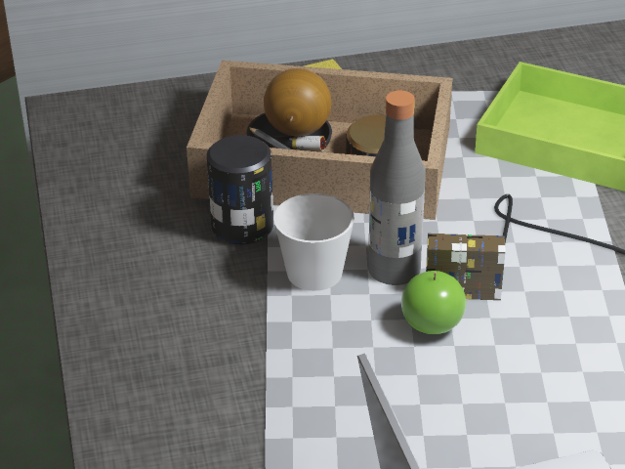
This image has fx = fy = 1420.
For a 9 centimetres opening, is the bottle narrow enough? -> yes
Determine whether the can near (x=240, y=189) is narrower than 4 centimetres. -> no
How much length does the can near (x=240, y=189) have? -> I'd put the can near (x=240, y=189) at 13 centimetres.
What's the box near (x=470, y=262)'s width? -> I'd say 8 centimetres.
Let me know the depth of the can near (x=240, y=189). -> Roughly 161 centimetres.
Compute the depth of the bottle in camera coordinates. -> Depth: 153 centimetres.
